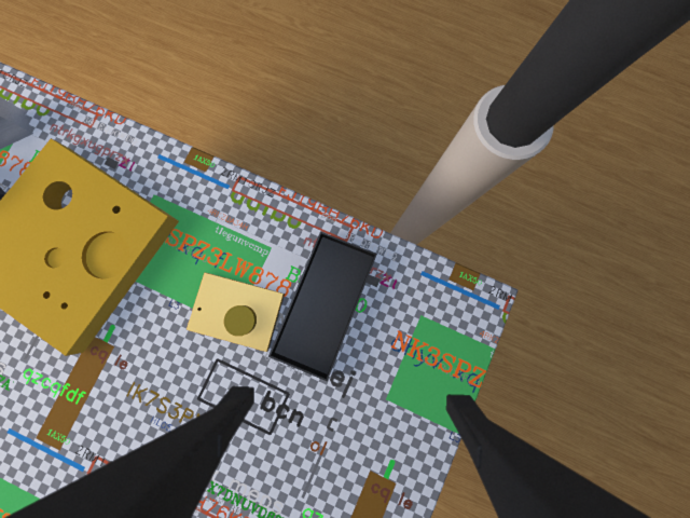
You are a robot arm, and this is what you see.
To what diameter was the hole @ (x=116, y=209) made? 0.4 inches.
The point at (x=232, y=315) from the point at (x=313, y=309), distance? 3.3 inches.
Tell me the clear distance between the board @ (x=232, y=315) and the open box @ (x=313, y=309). 0.2 inches.
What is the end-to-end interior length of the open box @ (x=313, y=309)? 5.4 inches.
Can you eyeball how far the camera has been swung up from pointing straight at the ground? 7°.
